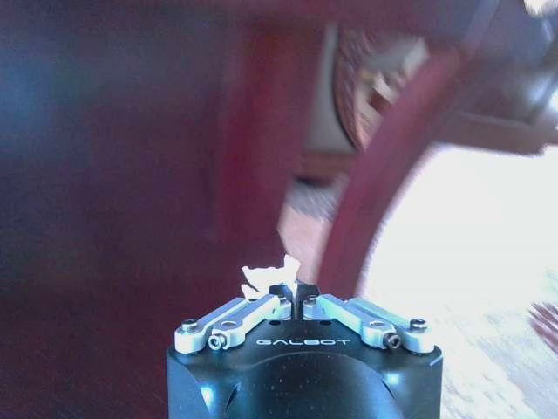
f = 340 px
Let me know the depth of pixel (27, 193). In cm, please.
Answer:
Approximately 57.7 cm.
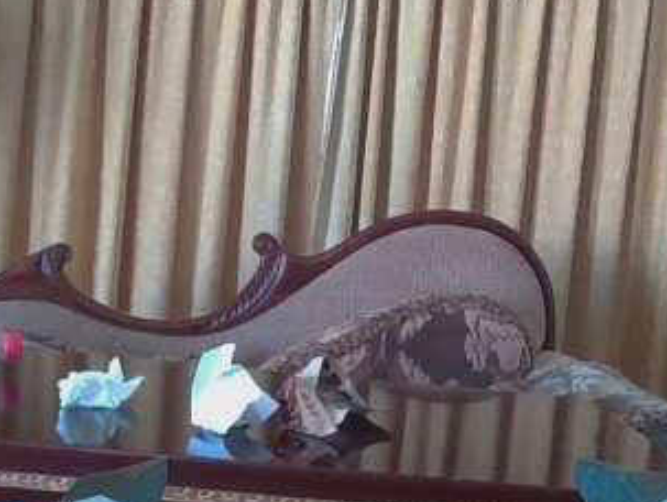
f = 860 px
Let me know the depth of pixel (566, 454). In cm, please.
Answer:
Approximately 85.6 cm.
